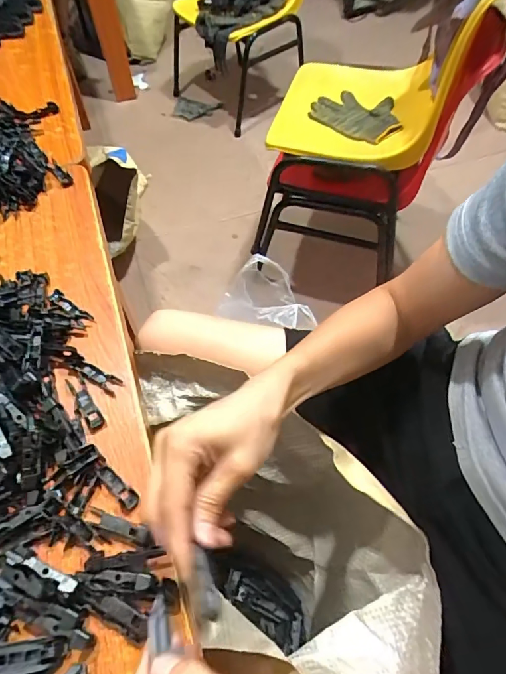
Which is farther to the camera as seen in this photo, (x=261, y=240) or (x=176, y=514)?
(x=261, y=240)

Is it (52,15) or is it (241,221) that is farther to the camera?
(241,221)

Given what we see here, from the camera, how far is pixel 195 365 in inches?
19.40

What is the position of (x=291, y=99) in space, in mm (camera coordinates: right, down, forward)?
(94, -577, 1048)

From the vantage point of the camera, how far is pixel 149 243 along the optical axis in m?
1.294

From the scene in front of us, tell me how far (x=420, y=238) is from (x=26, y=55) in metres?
1.567

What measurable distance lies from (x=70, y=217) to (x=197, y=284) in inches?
29.61

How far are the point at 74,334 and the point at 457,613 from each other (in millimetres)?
417

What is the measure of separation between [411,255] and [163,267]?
1103 millimetres

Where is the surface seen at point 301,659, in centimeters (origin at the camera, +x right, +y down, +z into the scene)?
(4.1, 27.3, 36.6)

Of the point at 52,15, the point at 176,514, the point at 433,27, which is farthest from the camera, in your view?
the point at 433,27

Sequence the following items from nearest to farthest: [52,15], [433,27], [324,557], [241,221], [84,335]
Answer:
[84,335] → [324,557] → [52,15] → [433,27] → [241,221]

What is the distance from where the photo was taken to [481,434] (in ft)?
1.203

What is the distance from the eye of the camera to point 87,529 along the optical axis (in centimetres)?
31.6

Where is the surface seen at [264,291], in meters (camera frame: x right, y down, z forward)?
(0.029, -0.113, 1.078)

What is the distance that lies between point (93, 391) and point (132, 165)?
84.1 centimetres

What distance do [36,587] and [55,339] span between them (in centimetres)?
20.4

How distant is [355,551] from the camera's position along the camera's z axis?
444mm

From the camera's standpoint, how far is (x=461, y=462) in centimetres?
37.4

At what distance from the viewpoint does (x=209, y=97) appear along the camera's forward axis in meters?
1.795

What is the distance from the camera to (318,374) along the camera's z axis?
34.3 cm

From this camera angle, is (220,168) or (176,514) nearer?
(176,514)

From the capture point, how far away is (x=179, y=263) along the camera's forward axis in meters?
1.284
